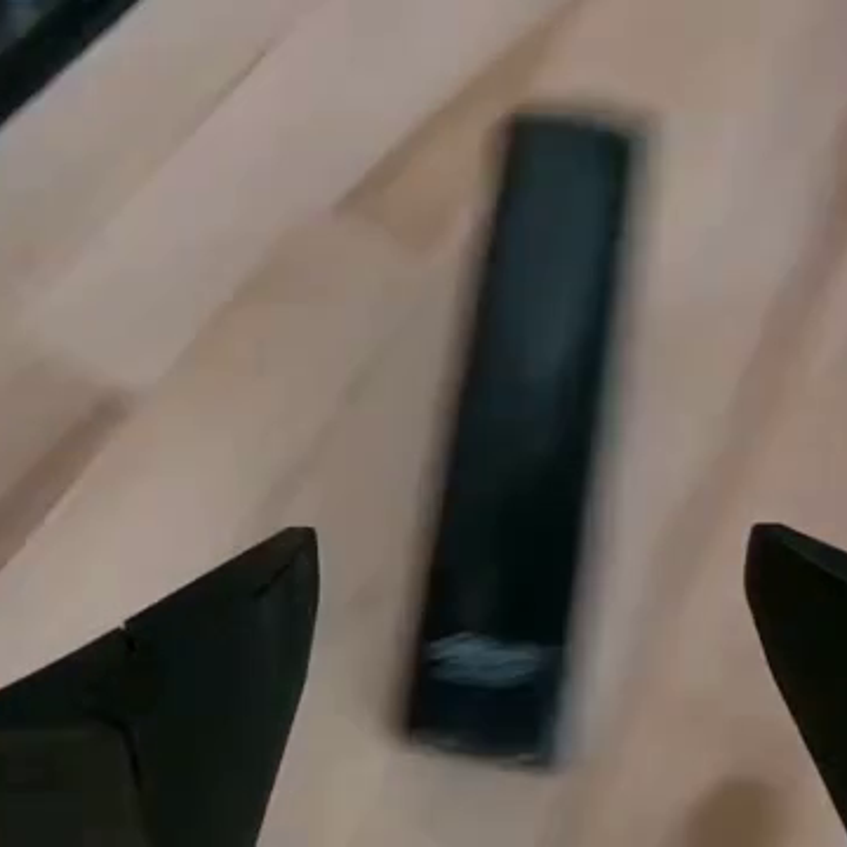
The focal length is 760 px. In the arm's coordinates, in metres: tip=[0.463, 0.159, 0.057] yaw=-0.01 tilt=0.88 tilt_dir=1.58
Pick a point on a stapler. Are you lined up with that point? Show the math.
Stapler: at (528, 427)
Where the gripper would land, going straight down: (536, 598)
Error right in the image ≈ -0.001 m
Error up in the image ≈ 0.029 m
Image right, in the arm's axes = (cos(yaw), sin(yaw)) = (cos(-0.01), sin(-0.01)) = (1.000, -0.010)
Image up, in the arm's axes = (-sin(yaw), cos(yaw)) = (0.010, 1.000)
Move = error right × image right + error up × image up = -0.001 × (1.000, -0.010) + 0.029 × (0.010, 1.000) = (-0.001, 0.029) m
Target = tip + move = (0.463, 0.159) + (-0.001, 0.029) = (0.462, 0.188) m
Distance to move = √((-0.001)² + 0.029²) = 0.029 m
Lined up (within 0.02 m)? 0.029 ≥ 0.02, so no
